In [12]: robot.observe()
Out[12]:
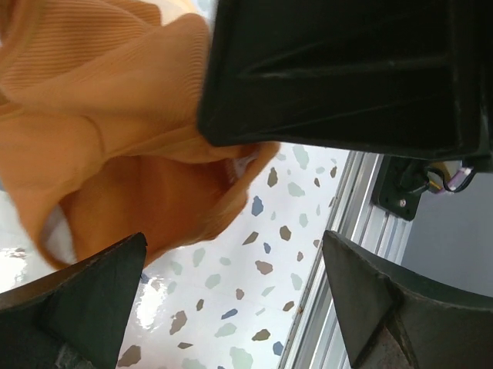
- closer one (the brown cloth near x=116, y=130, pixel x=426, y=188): the brown cloth near x=116, y=130
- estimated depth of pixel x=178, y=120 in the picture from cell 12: 114 mm
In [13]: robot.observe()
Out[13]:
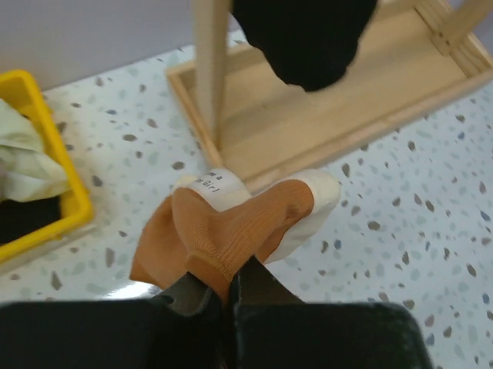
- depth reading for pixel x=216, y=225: 123 mm
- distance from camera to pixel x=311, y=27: 255 mm
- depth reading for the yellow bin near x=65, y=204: 426 mm
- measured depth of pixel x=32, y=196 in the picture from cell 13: 378 mm
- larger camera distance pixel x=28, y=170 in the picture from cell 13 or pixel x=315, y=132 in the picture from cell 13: pixel x=315, y=132 in the picture from cell 13
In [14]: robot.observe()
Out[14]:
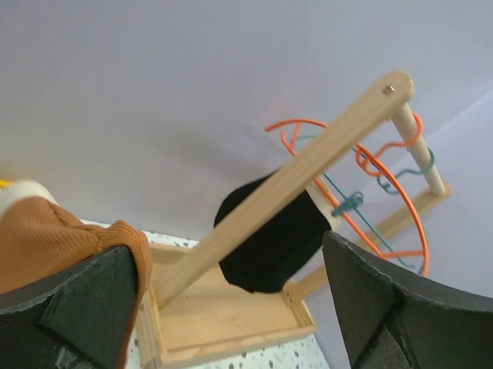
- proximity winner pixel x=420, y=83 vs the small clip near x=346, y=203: the small clip near x=346, y=203
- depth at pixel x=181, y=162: 606 mm
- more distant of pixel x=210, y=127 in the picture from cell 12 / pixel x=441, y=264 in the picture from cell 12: pixel x=441, y=264 in the picture from cell 12
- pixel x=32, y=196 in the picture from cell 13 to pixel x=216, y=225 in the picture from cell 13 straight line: 367 mm
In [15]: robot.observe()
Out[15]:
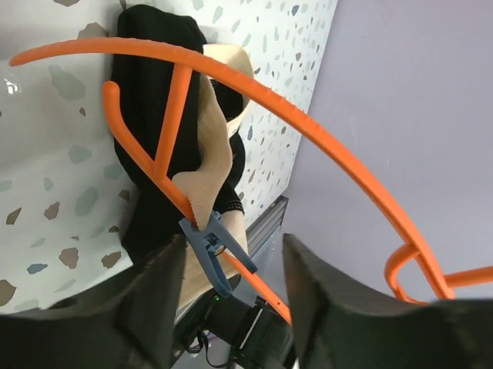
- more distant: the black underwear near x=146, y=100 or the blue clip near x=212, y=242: the black underwear
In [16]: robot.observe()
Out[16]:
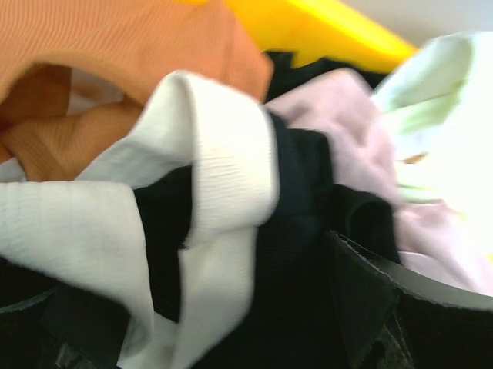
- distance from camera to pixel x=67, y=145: 109 mm
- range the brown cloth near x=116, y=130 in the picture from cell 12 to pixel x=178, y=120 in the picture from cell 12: 37 mm
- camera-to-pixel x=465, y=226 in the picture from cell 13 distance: 508 mm
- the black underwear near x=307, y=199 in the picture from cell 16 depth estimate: 106 mm
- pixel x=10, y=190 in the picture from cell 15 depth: 150 mm
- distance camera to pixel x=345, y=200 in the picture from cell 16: 107 mm
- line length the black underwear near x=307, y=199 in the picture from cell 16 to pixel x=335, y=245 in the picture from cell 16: 19 mm
